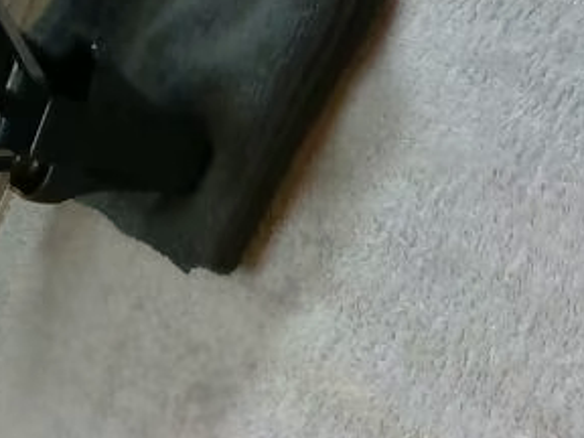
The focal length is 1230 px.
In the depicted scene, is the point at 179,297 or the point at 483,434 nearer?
the point at 483,434

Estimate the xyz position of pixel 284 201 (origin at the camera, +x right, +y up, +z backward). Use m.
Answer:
(-0.003, 0.007, -0.479)

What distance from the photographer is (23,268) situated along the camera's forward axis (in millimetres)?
587

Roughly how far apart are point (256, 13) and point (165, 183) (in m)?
0.069

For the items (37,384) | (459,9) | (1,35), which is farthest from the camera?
(37,384)

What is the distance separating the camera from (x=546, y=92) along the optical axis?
410mm

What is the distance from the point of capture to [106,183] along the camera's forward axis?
0.418 metres

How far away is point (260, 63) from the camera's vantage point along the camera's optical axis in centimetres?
43.6

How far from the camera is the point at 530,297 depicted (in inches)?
15.32

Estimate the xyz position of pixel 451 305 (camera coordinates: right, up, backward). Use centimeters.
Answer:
(5.3, -2.9, -41.0)

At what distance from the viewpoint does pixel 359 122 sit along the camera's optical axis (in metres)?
0.465

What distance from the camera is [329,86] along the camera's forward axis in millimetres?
472

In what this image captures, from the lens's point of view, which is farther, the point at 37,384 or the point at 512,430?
the point at 37,384

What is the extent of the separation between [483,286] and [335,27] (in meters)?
0.111

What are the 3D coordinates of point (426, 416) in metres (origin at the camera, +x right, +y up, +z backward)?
(0.044, -0.064, -0.400)

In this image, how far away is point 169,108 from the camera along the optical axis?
1.510 feet

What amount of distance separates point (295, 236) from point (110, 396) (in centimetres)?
11.3

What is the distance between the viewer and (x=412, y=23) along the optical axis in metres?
0.462

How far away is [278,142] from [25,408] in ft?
0.609

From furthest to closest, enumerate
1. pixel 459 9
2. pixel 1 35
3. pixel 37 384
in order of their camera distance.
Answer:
pixel 37 384 > pixel 459 9 > pixel 1 35

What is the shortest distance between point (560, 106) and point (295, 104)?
0.098 m

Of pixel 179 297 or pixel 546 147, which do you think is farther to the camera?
pixel 179 297

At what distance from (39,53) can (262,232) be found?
5.15 inches
